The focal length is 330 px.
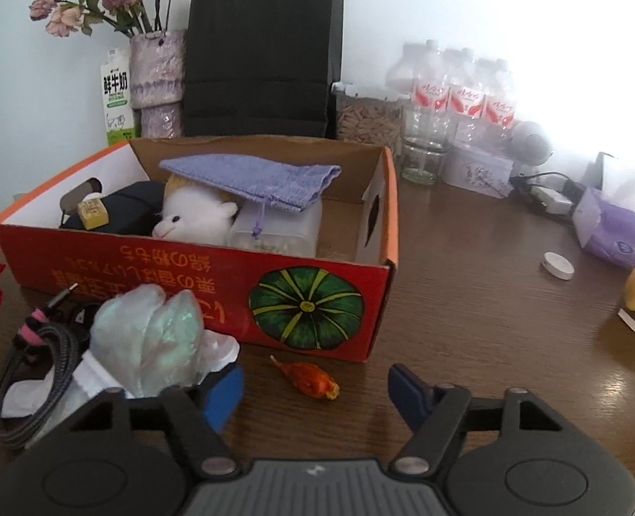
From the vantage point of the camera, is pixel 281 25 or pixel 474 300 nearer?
pixel 474 300

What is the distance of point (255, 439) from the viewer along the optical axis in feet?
0.467

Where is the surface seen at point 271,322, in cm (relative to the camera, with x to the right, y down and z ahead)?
(-2.5, 3.5, 17.5)

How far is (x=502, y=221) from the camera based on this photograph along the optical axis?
37.8cm

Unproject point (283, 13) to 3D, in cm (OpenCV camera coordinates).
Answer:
(-5.1, -37.7, 40.1)

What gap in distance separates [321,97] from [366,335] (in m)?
0.404

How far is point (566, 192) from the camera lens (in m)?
0.493

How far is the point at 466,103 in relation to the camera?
46.7 centimetres

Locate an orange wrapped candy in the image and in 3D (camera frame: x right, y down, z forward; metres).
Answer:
(310, 378), at (-0.003, 0.062, 0.163)

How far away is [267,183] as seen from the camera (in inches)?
10.60

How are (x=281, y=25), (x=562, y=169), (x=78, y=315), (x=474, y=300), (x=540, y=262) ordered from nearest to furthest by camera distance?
(x=78, y=315) → (x=474, y=300) → (x=540, y=262) → (x=281, y=25) → (x=562, y=169)

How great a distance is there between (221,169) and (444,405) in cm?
25.7

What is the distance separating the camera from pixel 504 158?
42.9 centimetres

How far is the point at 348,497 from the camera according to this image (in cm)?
4.4

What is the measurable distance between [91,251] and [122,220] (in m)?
0.090

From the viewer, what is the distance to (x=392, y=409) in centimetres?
16.1

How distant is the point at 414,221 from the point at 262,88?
325 millimetres

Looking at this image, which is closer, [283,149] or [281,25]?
[283,149]
